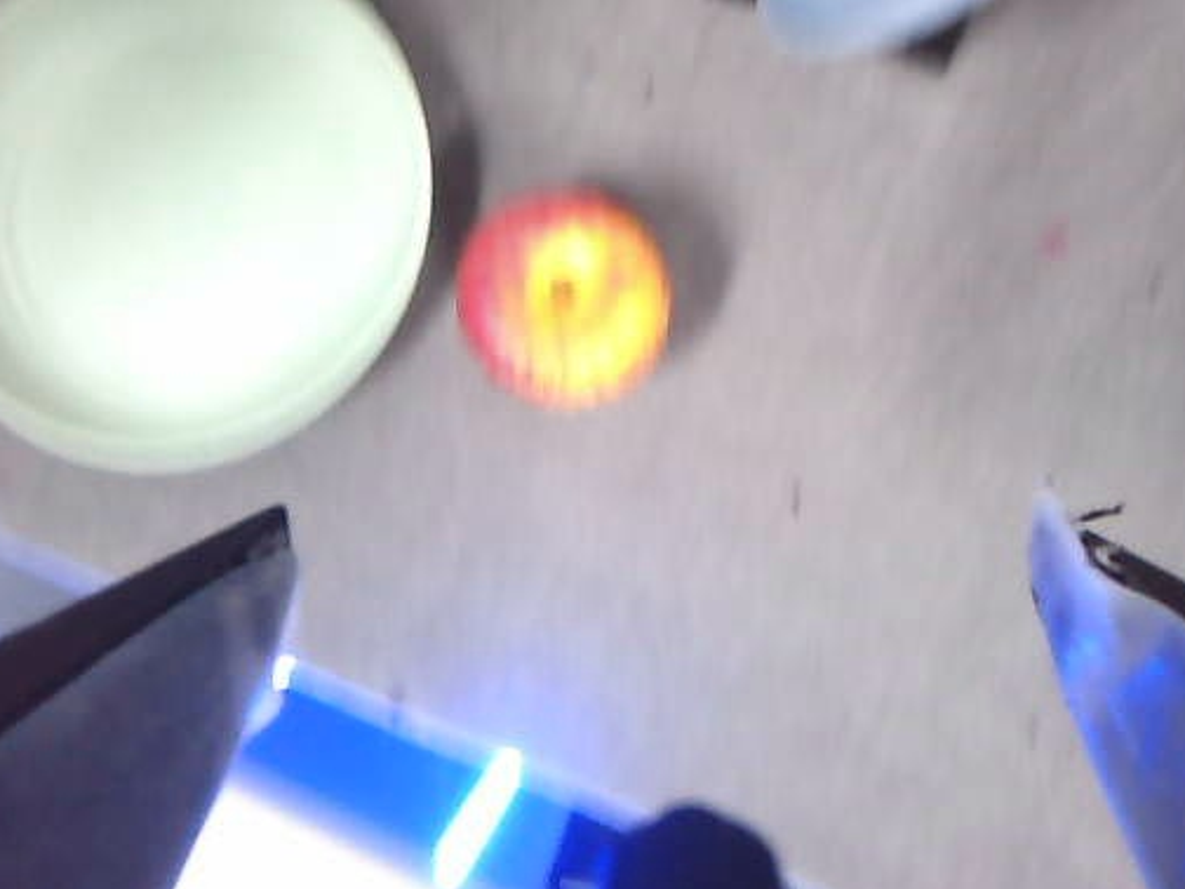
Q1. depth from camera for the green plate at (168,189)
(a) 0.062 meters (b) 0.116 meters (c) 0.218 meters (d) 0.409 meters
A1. (d) 0.409 meters

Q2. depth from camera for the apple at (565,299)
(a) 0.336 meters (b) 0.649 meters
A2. (a) 0.336 meters

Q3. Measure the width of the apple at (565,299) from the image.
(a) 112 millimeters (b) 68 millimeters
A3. (b) 68 millimeters

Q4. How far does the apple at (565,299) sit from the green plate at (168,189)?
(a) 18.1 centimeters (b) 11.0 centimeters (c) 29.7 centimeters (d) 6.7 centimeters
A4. (a) 18.1 centimeters

